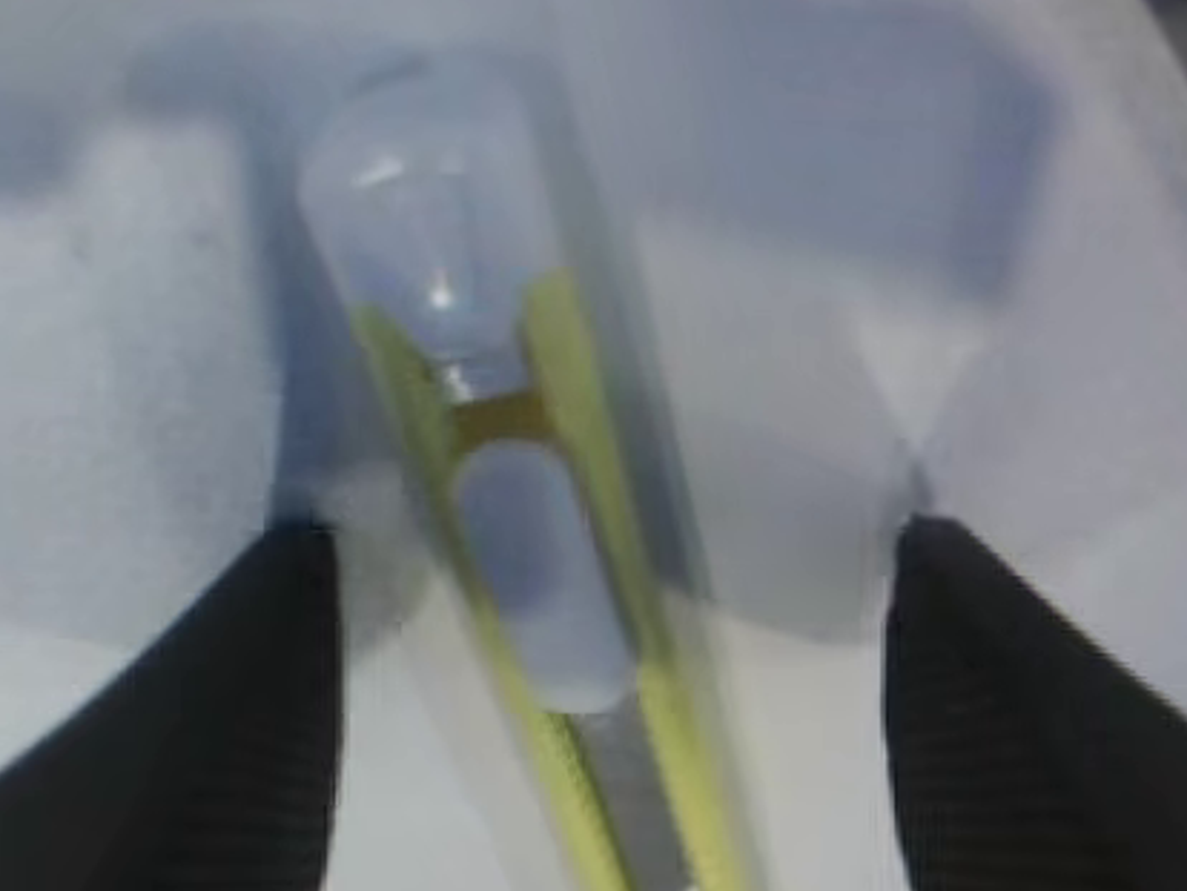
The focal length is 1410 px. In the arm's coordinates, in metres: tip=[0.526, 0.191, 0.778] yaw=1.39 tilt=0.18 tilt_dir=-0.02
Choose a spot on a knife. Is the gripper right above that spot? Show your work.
Knife: at (531, 591)
Spot straight below the gripper: (613, 623)
Offset right in the picture: about -0.007 m
Offset up in the picture: about 0.011 m
Picture right, in the arm's axes = (cos(yaw), sin(yaw)) = (cos(1.39), sin(1.39)) = (0.180, 0.984)
Picture up, in the arm's axes = (-sin(yaw), cos(yaw)) = (-0.984, 0.180)
Move = offset right * picture right + offset up * picture up = -0.007 * (0.180, 0.984) + 0.011 * (-0.984, 0.180) = (-0.012, -0.005) m
Target = tip + move = (0.526, 0.191) + (-0.012, -0.005) = (0.514, 0.186) m
Length of the move = sqrt((-0.012)^2 + (-0.005)^2) = 0.013 m
Lined up (within 0.02 m)? 0.013 < 0.02, so yes
